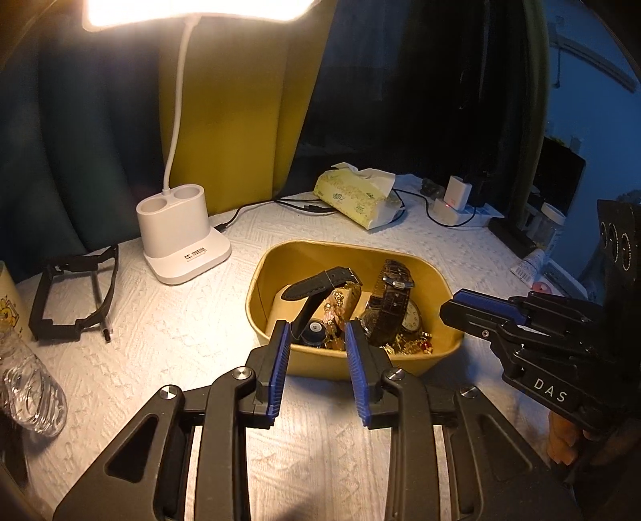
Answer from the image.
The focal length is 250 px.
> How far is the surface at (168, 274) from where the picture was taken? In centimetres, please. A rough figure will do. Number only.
24
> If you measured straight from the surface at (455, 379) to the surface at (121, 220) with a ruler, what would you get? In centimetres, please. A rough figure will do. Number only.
44
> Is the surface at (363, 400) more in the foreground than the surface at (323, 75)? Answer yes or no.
yes
